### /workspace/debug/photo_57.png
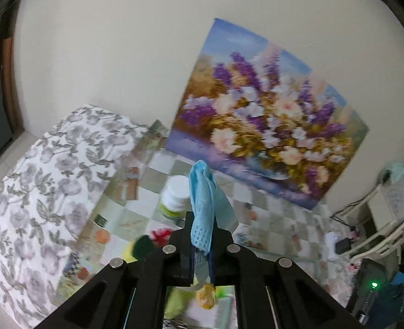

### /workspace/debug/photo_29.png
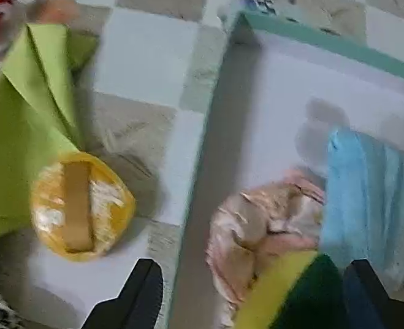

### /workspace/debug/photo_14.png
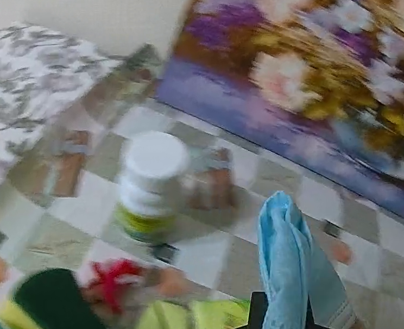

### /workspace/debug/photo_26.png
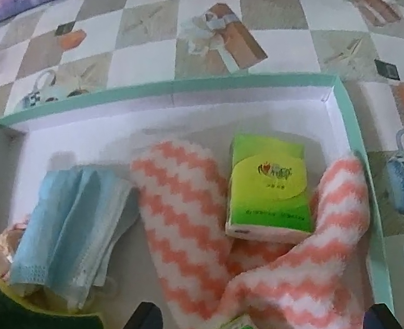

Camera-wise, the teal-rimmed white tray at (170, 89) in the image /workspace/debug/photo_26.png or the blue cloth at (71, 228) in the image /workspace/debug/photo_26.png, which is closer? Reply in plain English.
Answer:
The closer one is the blue cloth.
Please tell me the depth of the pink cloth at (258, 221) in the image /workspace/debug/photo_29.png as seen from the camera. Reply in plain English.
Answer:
It's roughly 174 mm from the lens.
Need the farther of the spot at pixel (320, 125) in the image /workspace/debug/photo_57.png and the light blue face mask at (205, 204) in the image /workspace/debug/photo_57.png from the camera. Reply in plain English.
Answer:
The spot at pixel (320, 125) in the image /workspace/debug/photo_57.png.
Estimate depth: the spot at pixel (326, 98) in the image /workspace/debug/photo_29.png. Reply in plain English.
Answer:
225 mm from the camera.
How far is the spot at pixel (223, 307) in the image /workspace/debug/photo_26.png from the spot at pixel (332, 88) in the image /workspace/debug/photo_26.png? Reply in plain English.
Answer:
About 171 mm, straight-line.
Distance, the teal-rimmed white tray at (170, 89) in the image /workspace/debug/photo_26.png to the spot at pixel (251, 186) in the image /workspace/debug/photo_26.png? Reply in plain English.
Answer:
I'd say 101 mm.
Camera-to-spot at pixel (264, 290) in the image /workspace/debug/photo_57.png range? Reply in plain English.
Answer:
Maybe 47 mm.
